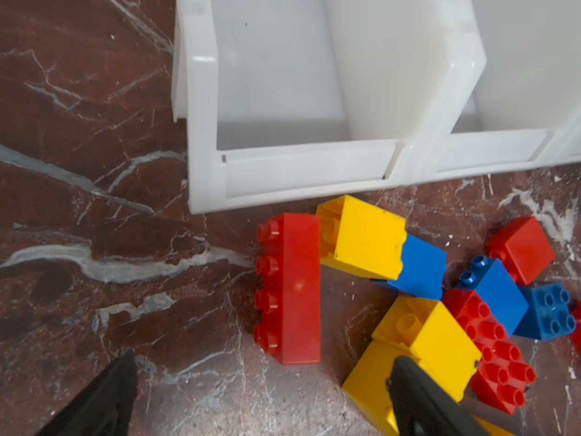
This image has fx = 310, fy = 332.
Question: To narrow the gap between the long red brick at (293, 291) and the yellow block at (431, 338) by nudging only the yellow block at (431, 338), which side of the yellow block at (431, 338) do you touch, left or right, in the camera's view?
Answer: right

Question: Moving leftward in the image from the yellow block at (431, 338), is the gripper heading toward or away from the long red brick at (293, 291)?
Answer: toward

